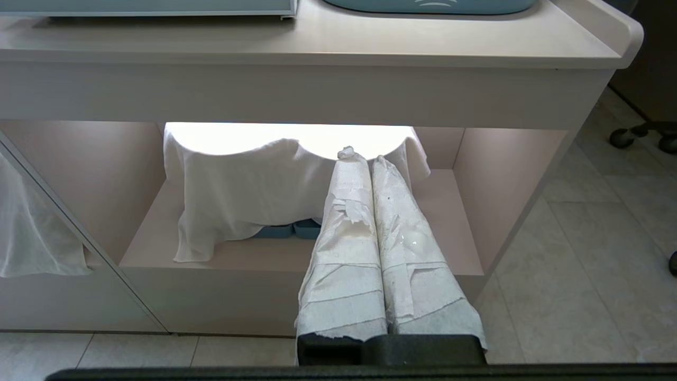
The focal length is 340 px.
Measured from the camera, point (461, 134) is nine hundred ten millimetres away.
Between point (198, 341) and point (309, 37), the nearer to the camera turns out to be point (309, 37).
The distance from the camera to point (637, 342) is one thousand seventy-five millimetres.
Of point (80, 173) and point (173, 91), the camera is farther from point (80, 173).
Point (21, 329) has a depth from the camera of one thousand twenty-eight millimetres.
